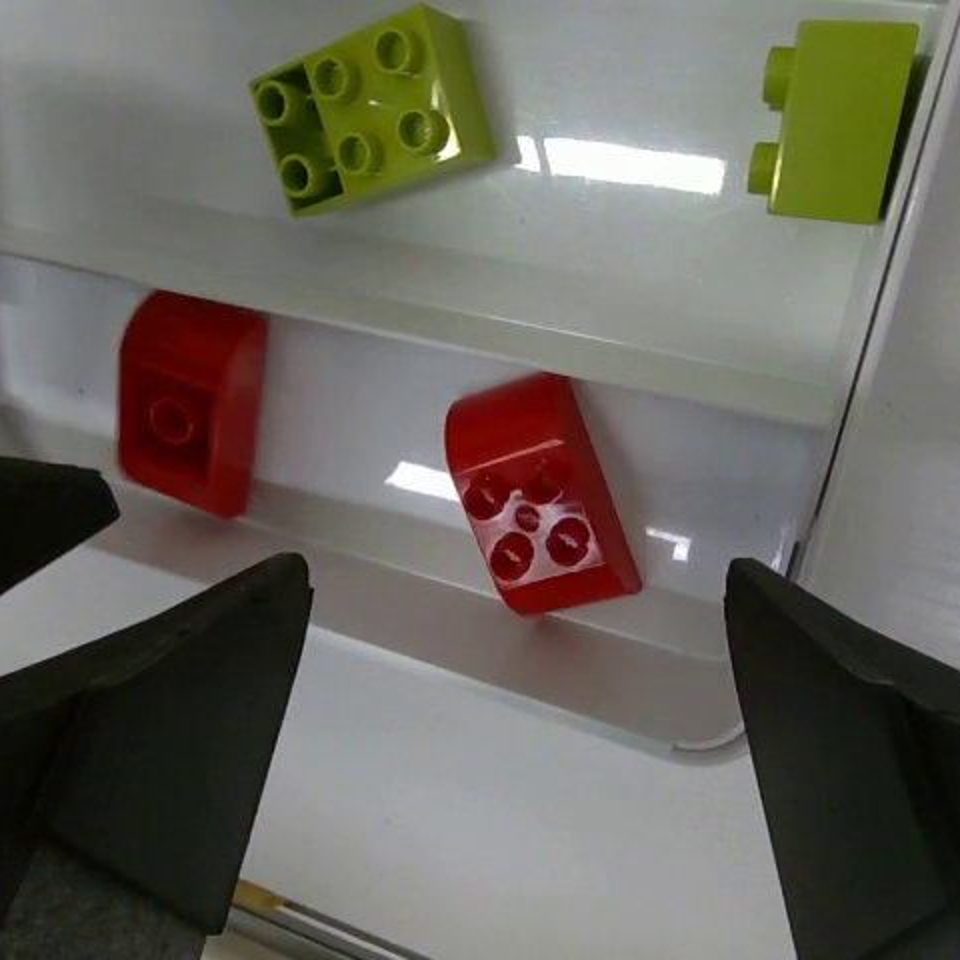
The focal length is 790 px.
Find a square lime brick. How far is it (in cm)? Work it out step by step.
Position in the image: (371, 111)
Opposite edges: (269, 141), (477, 77)
Span in the image = √((477 - 269)² + (141 - 77)²) = 218 px
Physical span ≈ 5.0 cm
Distance = focal length × physical span / span in the image = 790 × 5.0 / 218 = 18.1 cm
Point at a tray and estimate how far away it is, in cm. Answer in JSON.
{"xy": [489, 331], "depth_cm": 19.6}
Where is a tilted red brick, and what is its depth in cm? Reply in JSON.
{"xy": [541, 495], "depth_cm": 18.9}
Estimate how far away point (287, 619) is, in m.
0.139
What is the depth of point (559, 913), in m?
0.265
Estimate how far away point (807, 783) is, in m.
0.104
